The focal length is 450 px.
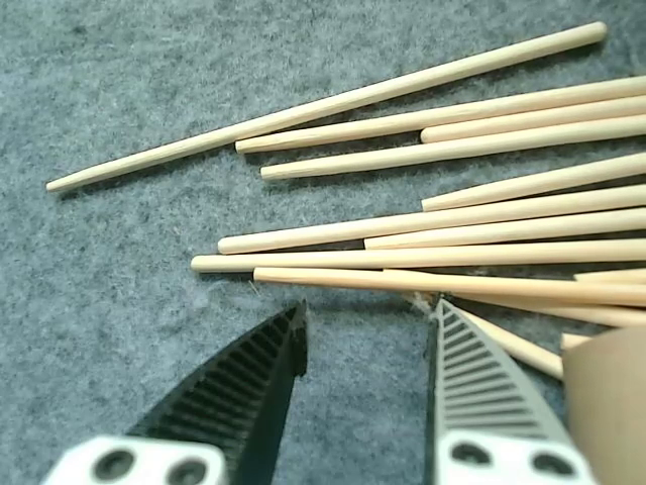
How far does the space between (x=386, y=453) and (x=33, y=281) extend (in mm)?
139

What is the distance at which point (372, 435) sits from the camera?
0.14m

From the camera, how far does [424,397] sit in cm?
13.3

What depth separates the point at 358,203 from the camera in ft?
0.48

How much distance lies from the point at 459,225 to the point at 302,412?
0.243ft

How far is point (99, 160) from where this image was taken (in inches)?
6.72

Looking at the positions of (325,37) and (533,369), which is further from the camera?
(325,37)

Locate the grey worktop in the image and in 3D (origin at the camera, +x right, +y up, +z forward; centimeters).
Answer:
(112, 91), at (-8.0, 5.7, 17.4)

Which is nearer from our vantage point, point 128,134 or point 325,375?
point 325,375

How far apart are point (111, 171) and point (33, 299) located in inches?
2.19

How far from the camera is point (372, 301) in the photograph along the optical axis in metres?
0.14

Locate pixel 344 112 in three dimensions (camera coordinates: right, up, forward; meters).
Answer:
(0.007, 0.042, 0.150)

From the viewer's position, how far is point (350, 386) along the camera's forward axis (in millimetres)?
138

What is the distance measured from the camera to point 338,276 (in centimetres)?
13.3

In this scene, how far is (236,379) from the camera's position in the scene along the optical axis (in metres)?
0.10

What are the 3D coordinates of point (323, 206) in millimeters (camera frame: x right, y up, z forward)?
(0, 11, 148)

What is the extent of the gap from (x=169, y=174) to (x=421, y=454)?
0.403ft

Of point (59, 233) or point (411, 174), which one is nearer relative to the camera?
point (411, 174)
